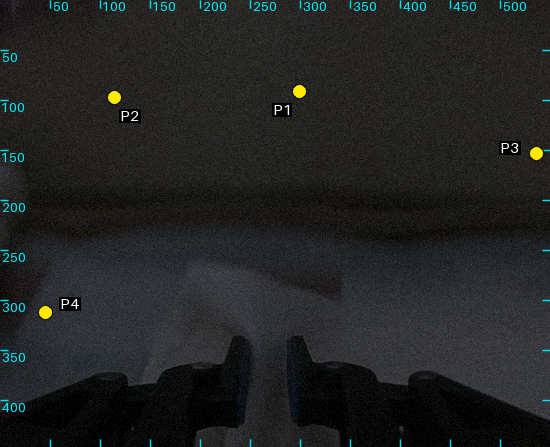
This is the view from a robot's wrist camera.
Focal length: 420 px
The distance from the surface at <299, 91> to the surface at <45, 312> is 8.9 inches.
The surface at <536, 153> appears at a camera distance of 10.6 inches.
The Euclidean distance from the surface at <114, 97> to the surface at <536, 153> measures 12.3 inches.
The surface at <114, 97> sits 11.0 inches from the camera.
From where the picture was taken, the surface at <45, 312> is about 10.0 inches away.
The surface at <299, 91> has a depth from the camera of 10.5 inches.
